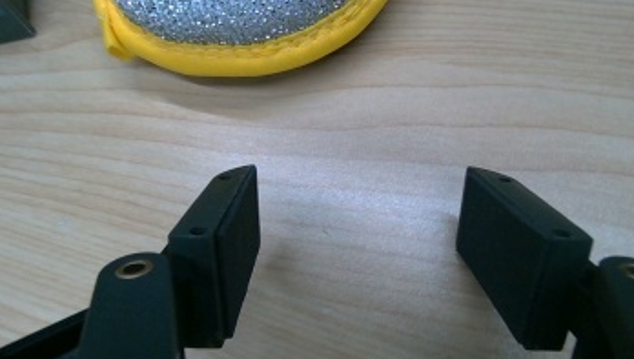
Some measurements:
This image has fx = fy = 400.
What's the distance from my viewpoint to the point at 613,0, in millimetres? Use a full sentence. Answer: The distance between the lens and the point at 613,0 is 141 millimetres.
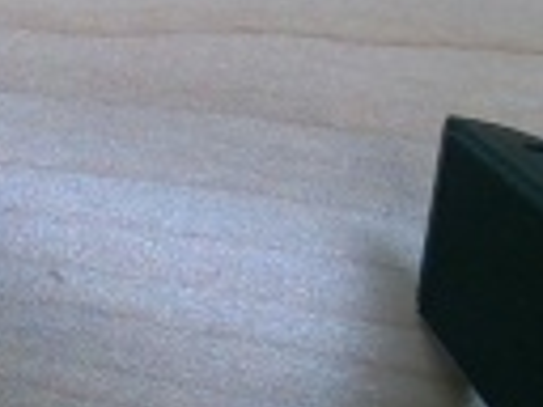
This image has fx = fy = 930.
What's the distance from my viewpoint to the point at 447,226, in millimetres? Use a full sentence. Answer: The distance between the lens and the point at 447,226 is 94 millimetres.
